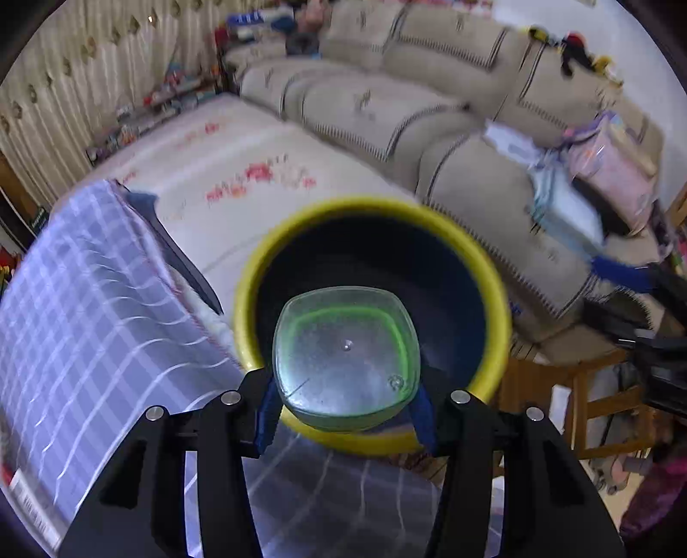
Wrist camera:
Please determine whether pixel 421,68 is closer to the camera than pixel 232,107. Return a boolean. true
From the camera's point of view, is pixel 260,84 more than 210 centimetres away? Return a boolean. false
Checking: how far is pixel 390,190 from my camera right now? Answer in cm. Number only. 94.2
